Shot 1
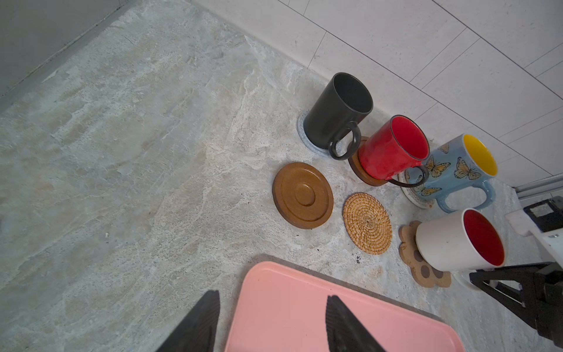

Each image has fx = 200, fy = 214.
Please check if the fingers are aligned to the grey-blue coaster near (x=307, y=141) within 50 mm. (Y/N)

N.

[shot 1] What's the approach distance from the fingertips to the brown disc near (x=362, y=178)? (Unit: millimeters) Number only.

303

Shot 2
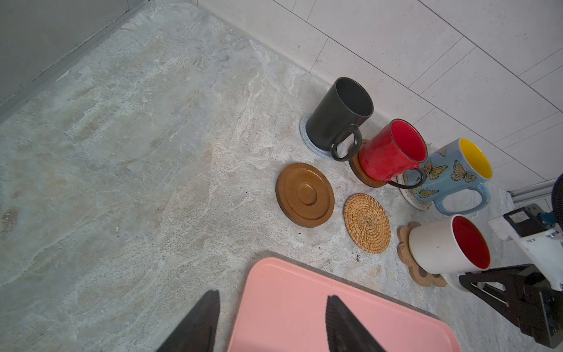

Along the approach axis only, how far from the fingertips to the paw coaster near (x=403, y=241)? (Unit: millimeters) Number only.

237

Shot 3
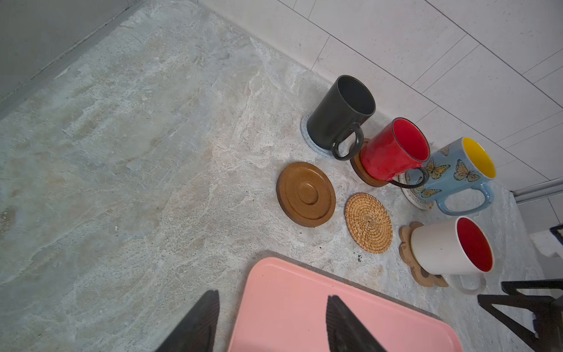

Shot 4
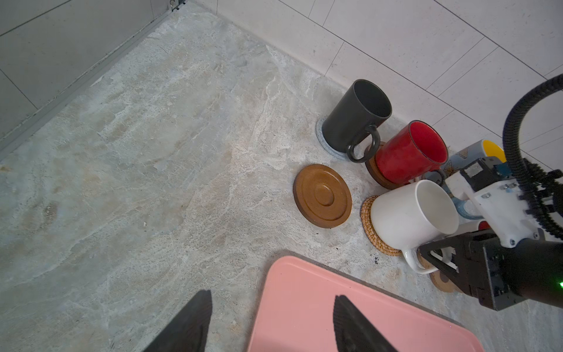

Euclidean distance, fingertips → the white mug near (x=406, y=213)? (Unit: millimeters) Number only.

286

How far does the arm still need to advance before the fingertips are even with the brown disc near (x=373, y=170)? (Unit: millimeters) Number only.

316

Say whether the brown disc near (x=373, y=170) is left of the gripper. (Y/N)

N.

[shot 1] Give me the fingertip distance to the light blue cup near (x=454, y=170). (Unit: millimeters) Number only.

433

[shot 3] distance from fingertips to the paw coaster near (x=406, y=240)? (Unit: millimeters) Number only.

396

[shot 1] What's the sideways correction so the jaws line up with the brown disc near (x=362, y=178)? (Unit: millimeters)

right by 189

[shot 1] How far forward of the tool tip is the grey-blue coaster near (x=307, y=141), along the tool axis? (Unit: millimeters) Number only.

320

